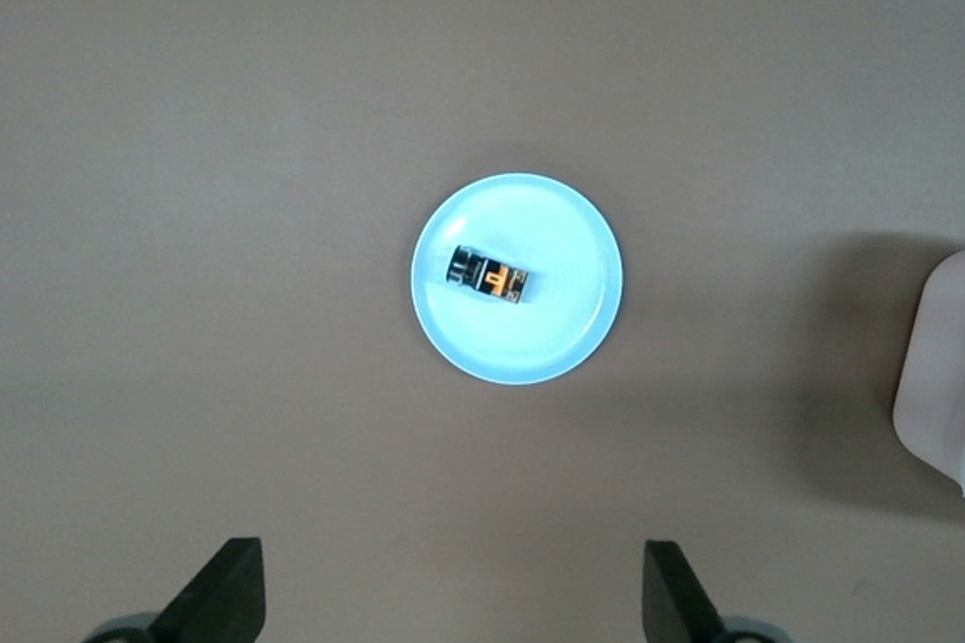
Compute the lateral displacement of the light blue plate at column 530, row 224 from the center of the fingertips. Use centimetres.
=> 4.3 to the right
How far is it, along the gripper's heading, from the fingertips to the light blue plate? Use centimetres.
=> 42.3
Which way, up or down in its own camera frame, should the end effector shift to point directly at the light blue plate?
=> up
